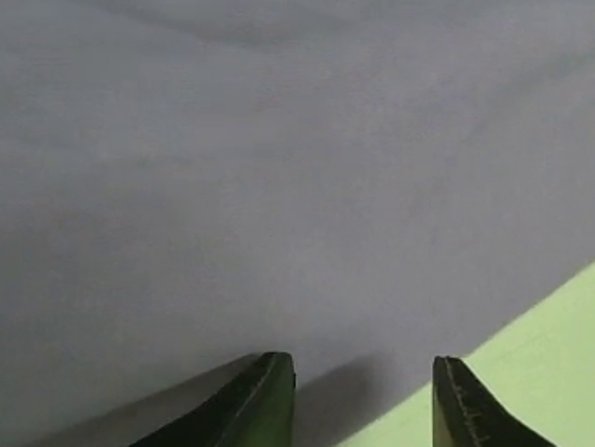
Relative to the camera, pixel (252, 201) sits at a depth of 14 cm.
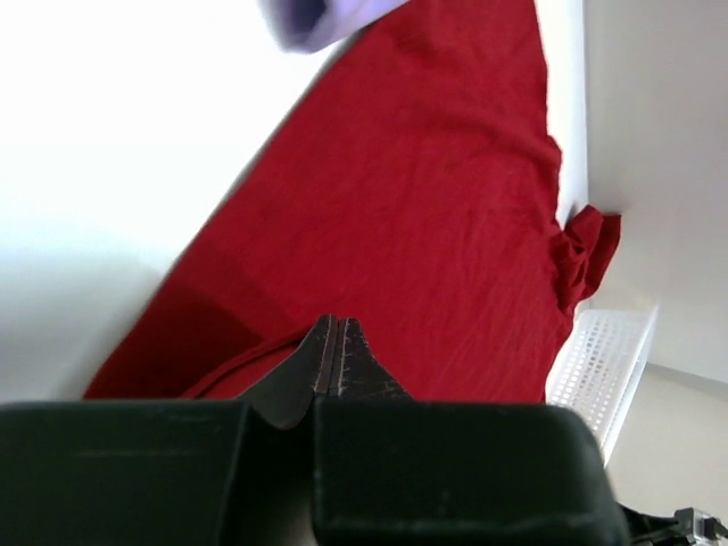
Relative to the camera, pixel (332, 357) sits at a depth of 10 cm.
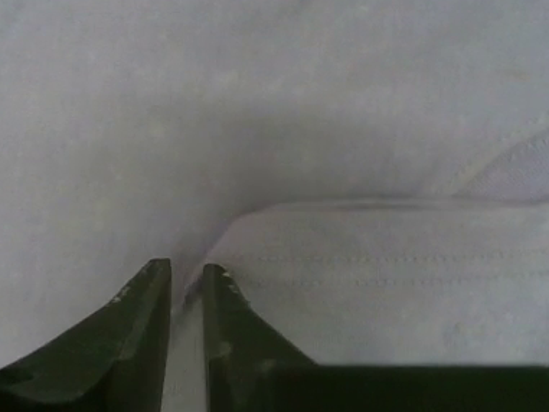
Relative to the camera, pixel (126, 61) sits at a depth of 15 cm.
